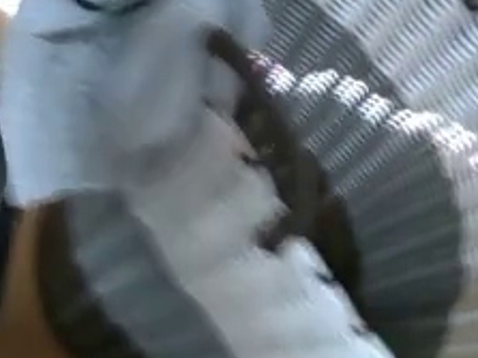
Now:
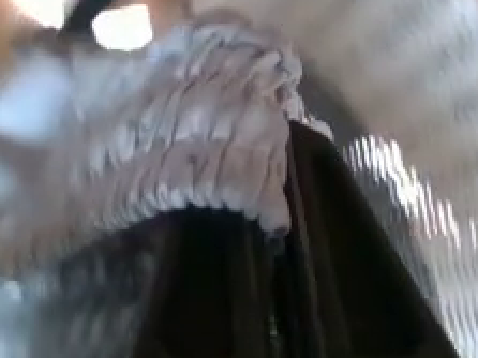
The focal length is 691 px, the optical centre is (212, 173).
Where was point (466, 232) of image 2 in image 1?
[401, 30]
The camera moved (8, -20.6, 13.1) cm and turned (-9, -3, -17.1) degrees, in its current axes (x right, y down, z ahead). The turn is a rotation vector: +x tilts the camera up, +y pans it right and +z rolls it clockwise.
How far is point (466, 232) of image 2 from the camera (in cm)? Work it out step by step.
Same point in image 1: (401, 30)
Lens distortion: small
Corrected for the turn = (401, 30) rotated by (9, 3, 17.1) degrees = (501, -17)
Shift in y = -17 - 232 = -249 px
Pixels from centre = -17 - 173 = -190 px
Depth = (focal length × move down - pixels from centre × move ahead) / shift = (691 × (-20.6) - (-190) × 13.1) / (-249) = (-14234.6 - (-2489)) / (-249) = -11745.6 / (-249) = 47.2 cm
